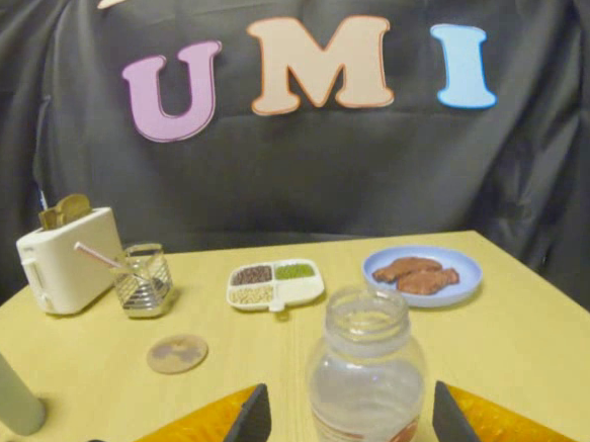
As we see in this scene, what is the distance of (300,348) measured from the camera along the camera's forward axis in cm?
38.0

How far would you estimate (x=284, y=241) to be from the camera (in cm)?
91.7

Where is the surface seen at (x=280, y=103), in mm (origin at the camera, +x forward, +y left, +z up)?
(798, 47, 342)

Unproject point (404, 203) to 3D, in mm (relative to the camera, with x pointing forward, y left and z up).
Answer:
(837, -283, 56)

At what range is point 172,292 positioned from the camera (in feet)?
1.784

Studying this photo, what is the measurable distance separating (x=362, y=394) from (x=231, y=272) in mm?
533

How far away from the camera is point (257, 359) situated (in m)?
0.369

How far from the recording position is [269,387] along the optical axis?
31.5 centimetres

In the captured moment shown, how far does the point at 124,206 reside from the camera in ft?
3.077

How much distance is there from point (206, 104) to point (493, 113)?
74.8 centimetres

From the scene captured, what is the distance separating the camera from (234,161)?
0.860 meters

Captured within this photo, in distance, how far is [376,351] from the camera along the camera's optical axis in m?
0.131

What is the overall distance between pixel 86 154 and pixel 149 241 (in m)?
0.400

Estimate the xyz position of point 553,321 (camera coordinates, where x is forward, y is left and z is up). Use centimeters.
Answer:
(32.8, -34.4, -14.8)

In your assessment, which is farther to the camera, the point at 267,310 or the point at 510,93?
the point at 510,93

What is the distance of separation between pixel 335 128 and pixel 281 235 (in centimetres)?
35.4

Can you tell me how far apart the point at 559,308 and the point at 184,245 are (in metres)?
0.934

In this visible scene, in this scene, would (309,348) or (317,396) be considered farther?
(309,348)

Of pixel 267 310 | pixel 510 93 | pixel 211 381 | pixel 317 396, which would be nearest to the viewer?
pixel 317 396

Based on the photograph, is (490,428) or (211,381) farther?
(211,381)

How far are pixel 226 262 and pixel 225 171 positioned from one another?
31.3 centimetres

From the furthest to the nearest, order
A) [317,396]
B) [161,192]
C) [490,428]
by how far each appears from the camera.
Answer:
[161,192] > [317,396] > [490,428]

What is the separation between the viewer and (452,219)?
811 mm
